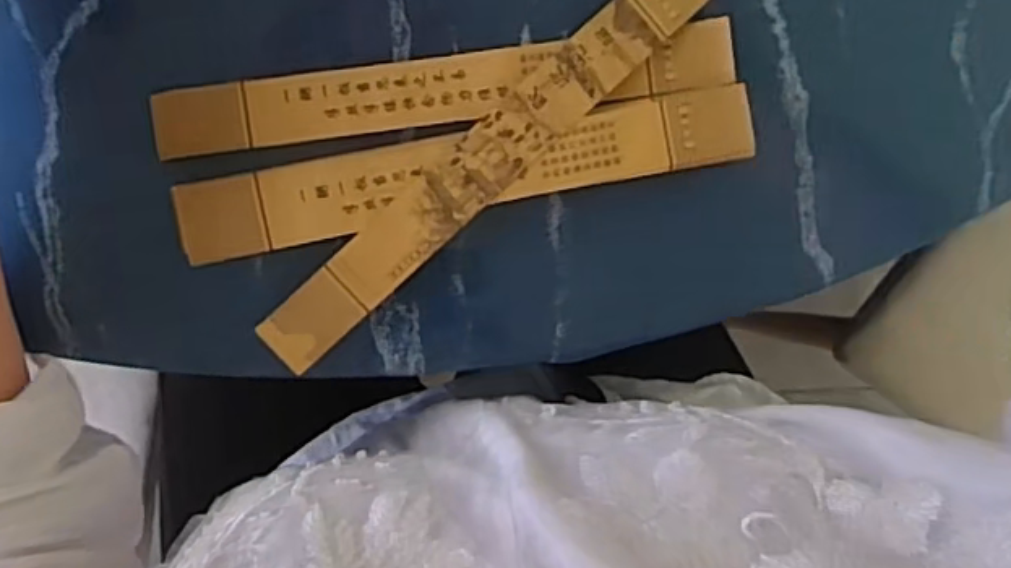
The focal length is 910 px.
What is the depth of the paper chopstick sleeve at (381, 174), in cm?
41.5
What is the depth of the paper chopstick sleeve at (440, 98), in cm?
41.7
